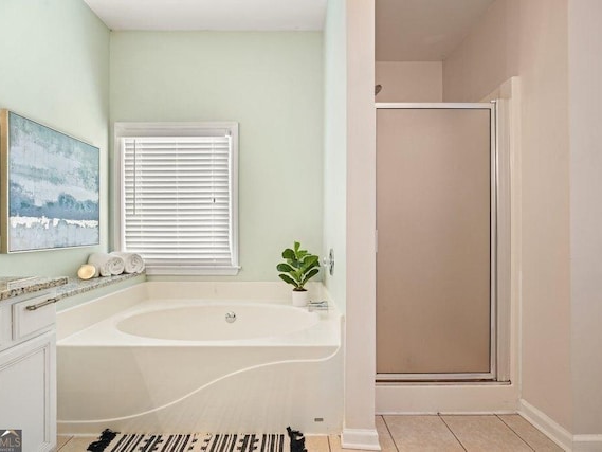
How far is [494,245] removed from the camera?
271 cm

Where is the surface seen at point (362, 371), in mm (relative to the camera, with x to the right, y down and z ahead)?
(292, 692, 2209)

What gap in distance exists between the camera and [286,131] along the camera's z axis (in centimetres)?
350

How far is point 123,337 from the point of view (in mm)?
2394

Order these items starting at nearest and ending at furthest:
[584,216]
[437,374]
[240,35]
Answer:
1. [584,216]
2. [437,374]
3. [240,35]

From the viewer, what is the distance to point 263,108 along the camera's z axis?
349 centimetres

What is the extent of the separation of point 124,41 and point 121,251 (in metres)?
1.58

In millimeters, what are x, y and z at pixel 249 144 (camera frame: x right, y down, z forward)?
(-394, -618, 3496)

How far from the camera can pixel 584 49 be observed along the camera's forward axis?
2.11m

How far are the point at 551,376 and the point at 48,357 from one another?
227 centimetres

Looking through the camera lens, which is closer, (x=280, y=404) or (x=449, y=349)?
(x=280, y=404)

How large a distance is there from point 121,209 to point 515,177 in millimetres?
2683

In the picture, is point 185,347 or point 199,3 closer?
point 185,347

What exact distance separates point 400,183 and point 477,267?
670mm

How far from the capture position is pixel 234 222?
347 cm

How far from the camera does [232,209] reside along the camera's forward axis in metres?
3.46

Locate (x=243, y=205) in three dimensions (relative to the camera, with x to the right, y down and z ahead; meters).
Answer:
(-0.44, -0.15, 3.51)

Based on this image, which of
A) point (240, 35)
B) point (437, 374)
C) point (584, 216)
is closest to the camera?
point (584, 216)

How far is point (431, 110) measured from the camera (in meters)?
2.74

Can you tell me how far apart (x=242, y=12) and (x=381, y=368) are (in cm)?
252

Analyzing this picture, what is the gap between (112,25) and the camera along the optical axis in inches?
133

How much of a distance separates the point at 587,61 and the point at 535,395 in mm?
1660

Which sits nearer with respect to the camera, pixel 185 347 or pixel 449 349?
pixel 185 347
